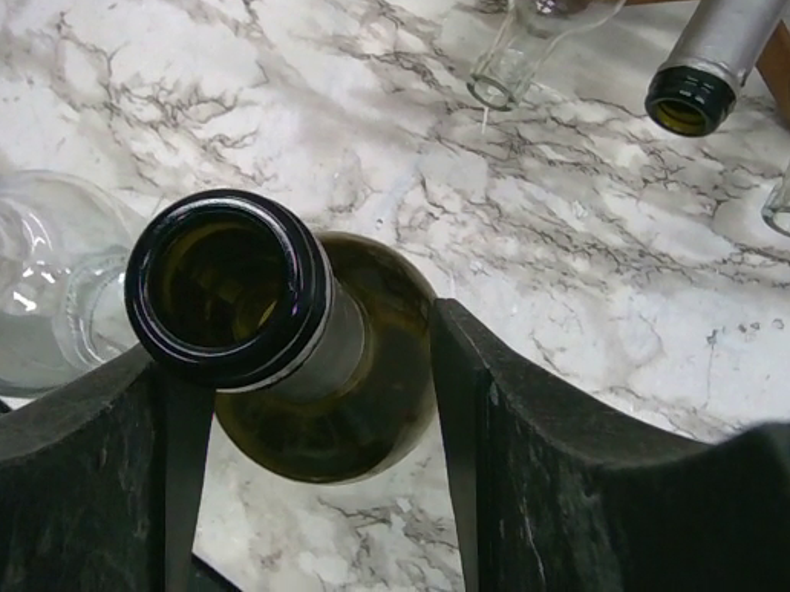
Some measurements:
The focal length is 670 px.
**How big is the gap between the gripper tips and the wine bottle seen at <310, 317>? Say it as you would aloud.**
Fifty-seven millimetres

